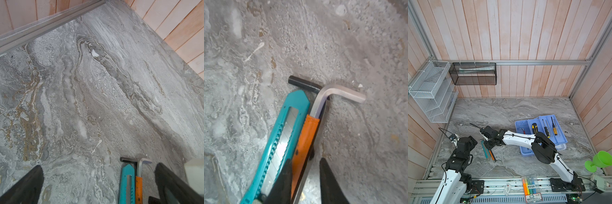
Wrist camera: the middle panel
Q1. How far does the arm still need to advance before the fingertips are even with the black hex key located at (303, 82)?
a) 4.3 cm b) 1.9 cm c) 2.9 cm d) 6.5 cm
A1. a

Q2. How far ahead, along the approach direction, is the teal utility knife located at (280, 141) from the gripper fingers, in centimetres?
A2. 1.9 cm

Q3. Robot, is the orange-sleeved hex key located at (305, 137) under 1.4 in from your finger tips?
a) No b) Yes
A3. b

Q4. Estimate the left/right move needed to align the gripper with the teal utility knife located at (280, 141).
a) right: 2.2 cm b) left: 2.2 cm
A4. b

